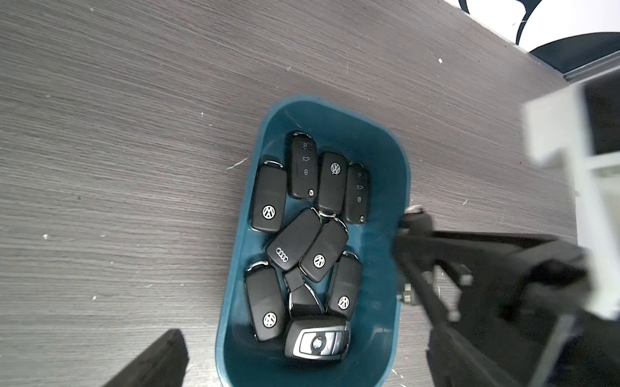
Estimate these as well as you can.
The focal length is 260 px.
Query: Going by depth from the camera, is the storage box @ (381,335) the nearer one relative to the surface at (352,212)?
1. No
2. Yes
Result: 2.
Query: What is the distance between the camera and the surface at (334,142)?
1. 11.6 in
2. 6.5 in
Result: 1.
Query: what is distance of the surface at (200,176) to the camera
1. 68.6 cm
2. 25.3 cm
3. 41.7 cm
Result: 2.
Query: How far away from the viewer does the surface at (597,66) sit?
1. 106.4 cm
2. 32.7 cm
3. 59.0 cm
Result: 3.
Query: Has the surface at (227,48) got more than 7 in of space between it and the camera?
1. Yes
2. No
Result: 1.
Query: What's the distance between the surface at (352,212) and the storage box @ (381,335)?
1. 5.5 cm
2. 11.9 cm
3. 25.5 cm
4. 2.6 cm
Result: 2.
